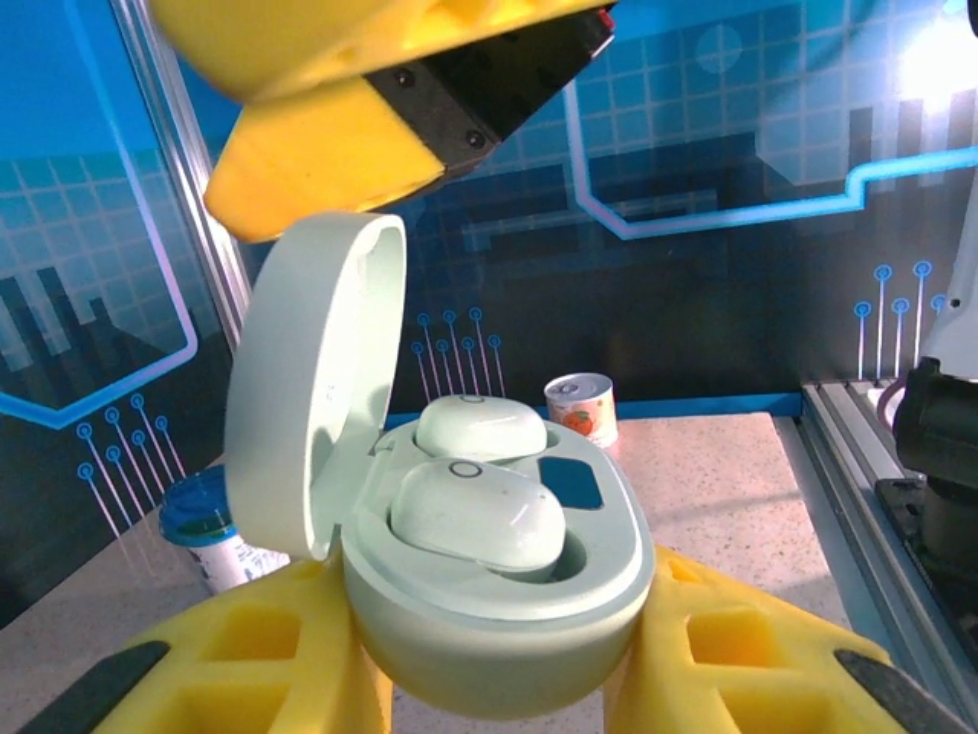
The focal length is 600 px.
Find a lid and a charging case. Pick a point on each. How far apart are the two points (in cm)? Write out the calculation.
Lid: pixel (321, 335), depth: about 6.0 cm
Charging case: pixel (480, 643), depth: about 5.9 cm
Gap in the image plane: about 3.4 cm
Depth gap = 6.0 - 5.9 = 0.1 cm
Straight-line distance = sqrt(gap in the image plane^2 + depth gap^2) = sqrt(3.4^2 + 0.1^2) = 3.4 cm
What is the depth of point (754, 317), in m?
0.681
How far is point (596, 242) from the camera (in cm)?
69.5
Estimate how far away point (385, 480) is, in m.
0.082
